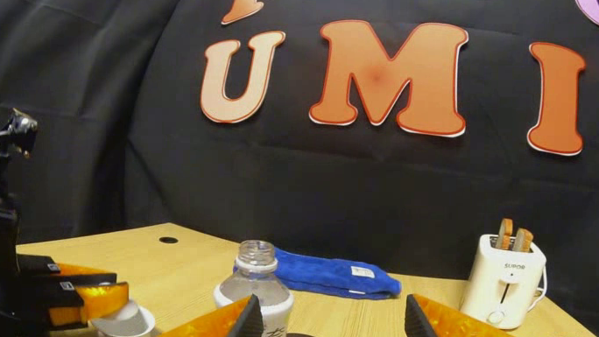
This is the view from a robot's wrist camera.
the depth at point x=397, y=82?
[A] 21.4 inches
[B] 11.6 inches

[A]

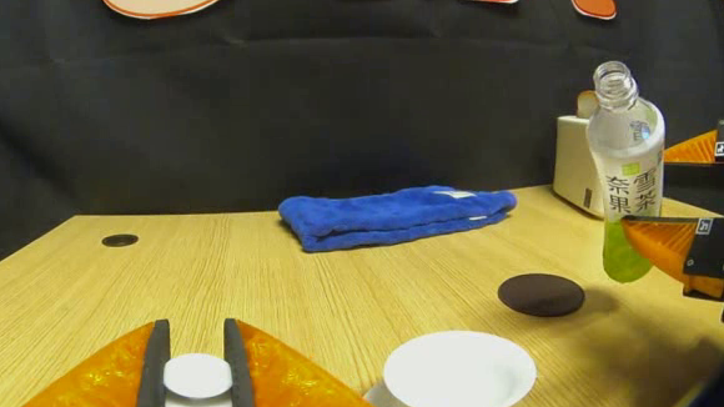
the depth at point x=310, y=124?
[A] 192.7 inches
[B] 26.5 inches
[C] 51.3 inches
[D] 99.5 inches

[B]

